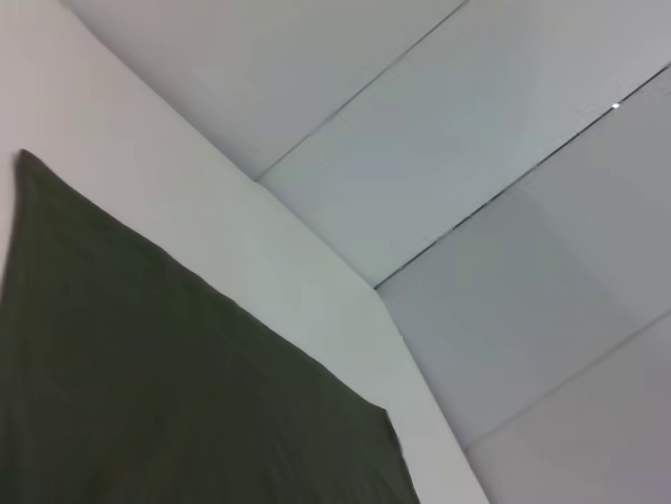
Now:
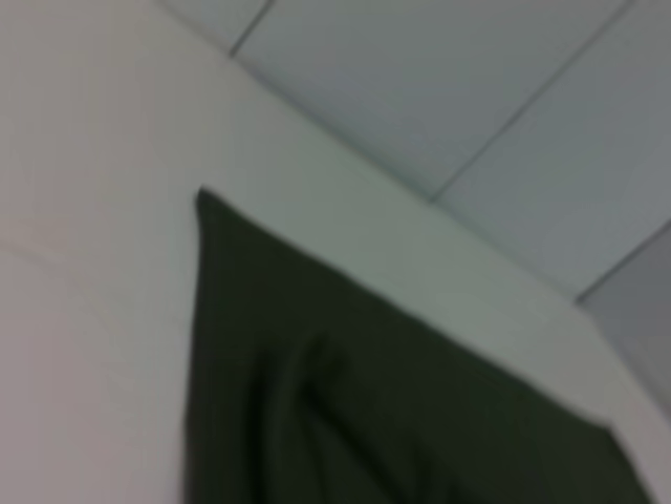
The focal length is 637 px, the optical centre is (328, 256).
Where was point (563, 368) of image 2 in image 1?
[353, 345]
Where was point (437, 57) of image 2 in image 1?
[273, 46]
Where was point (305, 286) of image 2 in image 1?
[122, 260]
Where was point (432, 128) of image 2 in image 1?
[262, 113]
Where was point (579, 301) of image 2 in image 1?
[375, 289]
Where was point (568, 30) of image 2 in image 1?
[391, 44]
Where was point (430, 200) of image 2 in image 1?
[254, 180]
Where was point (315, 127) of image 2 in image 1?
[145, 94]
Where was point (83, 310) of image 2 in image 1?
out of view
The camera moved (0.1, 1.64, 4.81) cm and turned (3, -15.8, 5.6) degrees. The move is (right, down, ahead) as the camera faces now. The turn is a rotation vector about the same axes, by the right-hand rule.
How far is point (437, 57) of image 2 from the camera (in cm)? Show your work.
In image 1: (273, 46)
Lens distortion: small
Corrected for the turn = (273, 46) rotated by (-3, 15.8, -5.6) degrees = (431, 78)
Disparity in y = 78 − 57 = 21 px
Pixels from centre = 78 − 256 = -178 px
Depth = (focal length × move down − pixels from centre × move ahead) ÷ disparity = (637 × 1.64 − (-178) × 4.81) ÷ 21 = (1044.68 − (-856.18)) ÷ 21 = 1900.86 ÷ 21 = 90.5 cm
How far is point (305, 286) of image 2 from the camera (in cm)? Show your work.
In image 1: (122, 260)
Lens distortion: small
Corrected for the turn = (122, 260) rotated by (-3, 15.8, -5.6) degrees = (307, 303)
Disparity in y = 303 − 286 = 17 px
Pixels from centre = 303 − 256 = 47 px
Depth = (focal length × move down − pixels from centre × move ahead) ÷ disparity = (637 × 1.64 − 47 × 4.81) ÷ 17 = (1044.68 − 226.07) ÷ 17 = 818.61 ÷ 17 = 48.2 cm
